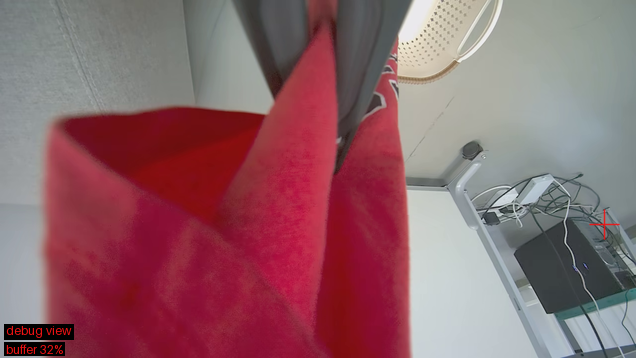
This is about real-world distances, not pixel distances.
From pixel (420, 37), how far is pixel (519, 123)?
55.0 cm.
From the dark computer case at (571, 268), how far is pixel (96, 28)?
219.5 cm.
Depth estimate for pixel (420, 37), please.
52.0 cm.
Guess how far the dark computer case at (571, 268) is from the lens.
137.9 cm.
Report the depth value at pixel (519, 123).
80.0 cm.
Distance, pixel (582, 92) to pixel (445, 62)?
64.9 cm.
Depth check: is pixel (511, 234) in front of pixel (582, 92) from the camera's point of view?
No.
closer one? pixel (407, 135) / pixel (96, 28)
Pixel (96, 28).
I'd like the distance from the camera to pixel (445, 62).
45.8 cm.
